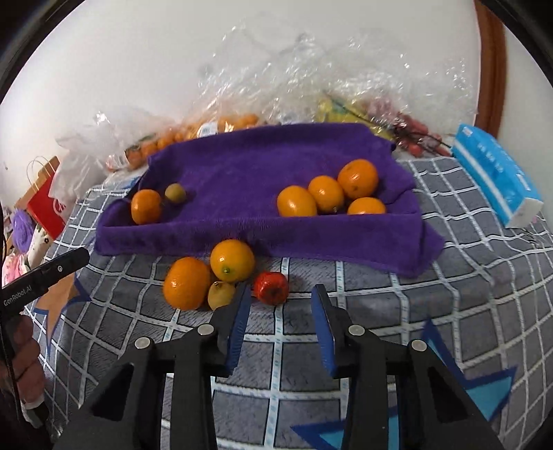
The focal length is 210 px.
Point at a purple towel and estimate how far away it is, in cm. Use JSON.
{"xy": [242, 166], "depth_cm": 27.9}
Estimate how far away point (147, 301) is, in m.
0.15
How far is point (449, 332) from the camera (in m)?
0.10
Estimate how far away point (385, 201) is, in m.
0.19
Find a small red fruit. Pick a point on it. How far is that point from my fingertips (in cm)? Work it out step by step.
Where the fingertips would meet: pixel (282, 294), depth ≈ 12.9 cm
Small red fruit: pixel (271, 287), depth ≈ 13.8 cm
Forward = object depth - fingertip depth = 13.8 - 12.9 = 0.9 cm
Right of the fingertips ≈ -0.7 cm
Down from the fingertips ≈ -0.2 cm
Straight-line distance = sqrt(forward^2 + right^2 + down^2) = sqrt(0.9^2 + (-0.7)^2 + (-0.2)^2) = 1.2 cm
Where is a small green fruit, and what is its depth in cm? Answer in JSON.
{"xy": [175, 192], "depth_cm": 22.6}
